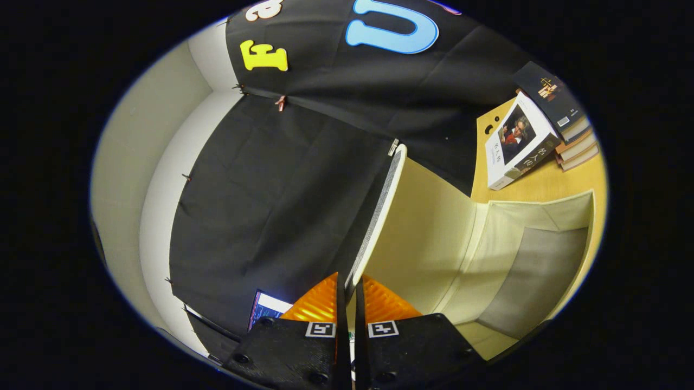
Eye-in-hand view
Prompt: How far off is the spot at (289, 240) from whoever took this picture (cm)?
Response: Approx. 79.4 centimetres.

Prompt: Quick one: the spot at (412, 133) nearer the lens than the spot at (419, 105)? Answer yes or no.
Response: No.

Prompt: What's the camera depth reading for the spot at (298, 215) (cm)?
Response: Approx. 82.1 centimetres.

Prompt: Estimate the camera's range to the spot at (321, 208). Give it in cm.
Response: Approx. 83.1 centimetres.

